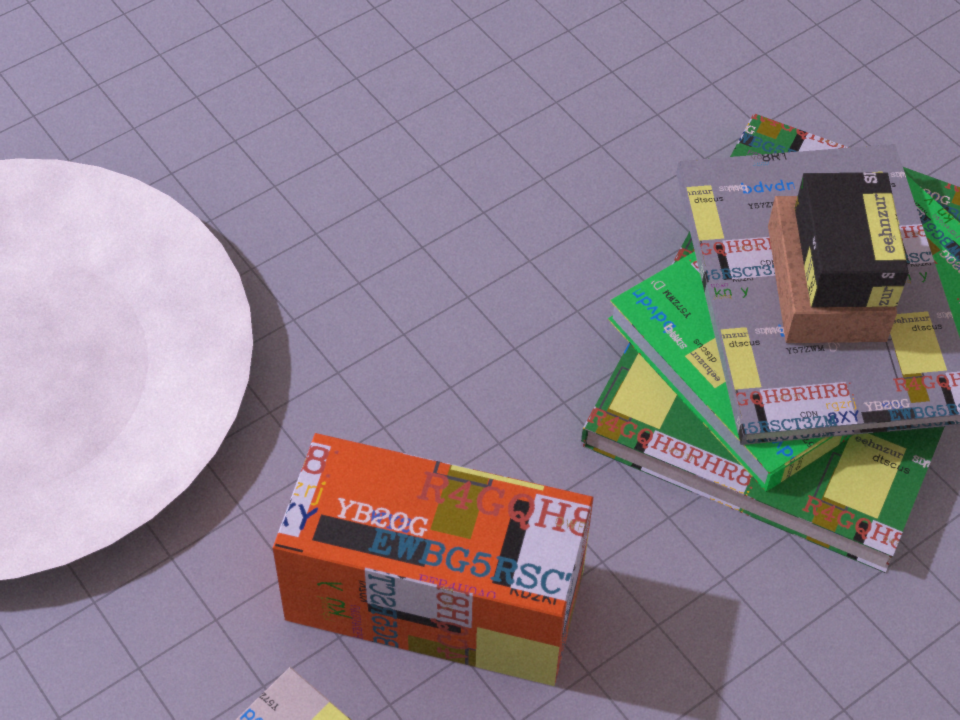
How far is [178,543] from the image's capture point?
0.847 metres

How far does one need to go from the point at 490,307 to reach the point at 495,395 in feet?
0.184

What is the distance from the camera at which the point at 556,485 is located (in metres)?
0.869

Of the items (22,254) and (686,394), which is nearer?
(686,394)

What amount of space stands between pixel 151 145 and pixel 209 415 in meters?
0.200

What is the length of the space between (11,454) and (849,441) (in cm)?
41.5

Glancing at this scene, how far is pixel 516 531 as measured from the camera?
0.771 metres

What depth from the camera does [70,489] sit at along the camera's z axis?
2.806 feet

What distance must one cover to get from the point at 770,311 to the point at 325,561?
0.266 meters

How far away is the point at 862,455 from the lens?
33.90 inches

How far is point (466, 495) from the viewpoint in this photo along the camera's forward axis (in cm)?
78.1

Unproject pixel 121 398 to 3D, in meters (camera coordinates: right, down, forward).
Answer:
(-0.182, 0.020, 0.889)

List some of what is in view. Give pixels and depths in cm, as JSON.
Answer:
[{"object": "book", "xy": [815, 373], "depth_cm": 85.6}]

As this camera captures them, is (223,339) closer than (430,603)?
No

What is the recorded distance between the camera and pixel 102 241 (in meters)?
0.940

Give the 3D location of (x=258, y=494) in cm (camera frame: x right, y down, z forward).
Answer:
(-10.9, 6.6, 86.3)

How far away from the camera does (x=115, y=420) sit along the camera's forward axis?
0.882 metres

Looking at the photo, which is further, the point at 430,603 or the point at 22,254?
the point at 22,254
